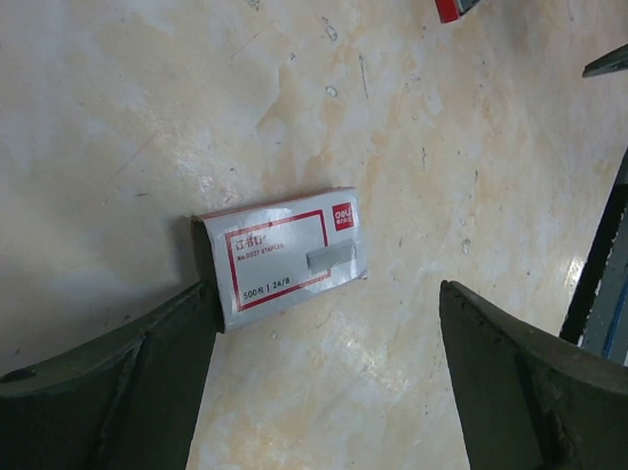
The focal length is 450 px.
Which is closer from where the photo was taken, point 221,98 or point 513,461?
point 513,461

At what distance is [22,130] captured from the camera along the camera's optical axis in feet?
0.385

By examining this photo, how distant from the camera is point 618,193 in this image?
45.7 cm

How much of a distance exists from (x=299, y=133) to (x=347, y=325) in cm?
8.6

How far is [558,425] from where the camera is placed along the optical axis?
0.230ft

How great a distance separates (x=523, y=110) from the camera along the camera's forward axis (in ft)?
0.992

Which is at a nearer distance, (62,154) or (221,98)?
(62,154)

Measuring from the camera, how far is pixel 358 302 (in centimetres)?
20.4

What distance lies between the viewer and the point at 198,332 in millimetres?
131

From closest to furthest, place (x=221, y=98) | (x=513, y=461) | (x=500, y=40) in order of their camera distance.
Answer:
(x=513, y=461) → (x=221, y=98) → (x=500, y=40)

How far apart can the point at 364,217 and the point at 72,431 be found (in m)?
0.153

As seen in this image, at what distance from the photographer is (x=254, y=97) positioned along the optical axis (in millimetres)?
163

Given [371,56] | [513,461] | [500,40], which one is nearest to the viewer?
[513,461]

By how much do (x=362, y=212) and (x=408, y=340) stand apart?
0.248ft

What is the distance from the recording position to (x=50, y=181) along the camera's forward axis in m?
0.122

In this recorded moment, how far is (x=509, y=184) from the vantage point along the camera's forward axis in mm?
295

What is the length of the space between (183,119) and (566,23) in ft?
1.116

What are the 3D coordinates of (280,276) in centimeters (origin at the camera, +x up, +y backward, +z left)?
(-1.5, -15.9, 1.2)

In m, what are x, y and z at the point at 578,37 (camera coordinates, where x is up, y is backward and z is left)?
(0.164, -0.361, -0.219)

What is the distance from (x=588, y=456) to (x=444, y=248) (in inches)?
7.43

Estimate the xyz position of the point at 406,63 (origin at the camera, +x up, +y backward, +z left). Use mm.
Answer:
(85, -219, -46)

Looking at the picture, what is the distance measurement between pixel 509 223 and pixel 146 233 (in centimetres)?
24.2
